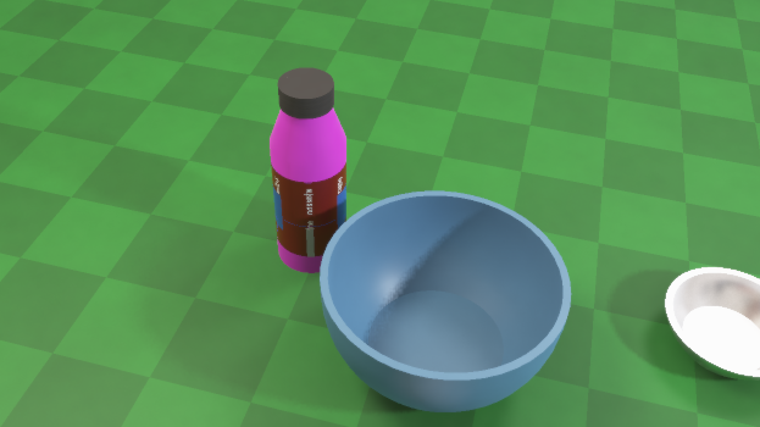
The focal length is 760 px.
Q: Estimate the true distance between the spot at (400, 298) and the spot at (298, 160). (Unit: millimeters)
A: 107 mm
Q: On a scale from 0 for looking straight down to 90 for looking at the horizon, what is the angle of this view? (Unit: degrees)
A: 47°
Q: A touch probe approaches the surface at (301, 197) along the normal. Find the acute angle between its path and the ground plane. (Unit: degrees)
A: 0°
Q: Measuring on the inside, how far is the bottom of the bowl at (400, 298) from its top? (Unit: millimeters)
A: 58 mm
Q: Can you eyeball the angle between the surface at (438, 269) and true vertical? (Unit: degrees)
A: 36°
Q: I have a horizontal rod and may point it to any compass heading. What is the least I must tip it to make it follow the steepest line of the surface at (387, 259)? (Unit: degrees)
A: 63°
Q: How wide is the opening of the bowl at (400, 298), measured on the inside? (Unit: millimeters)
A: 122 mm
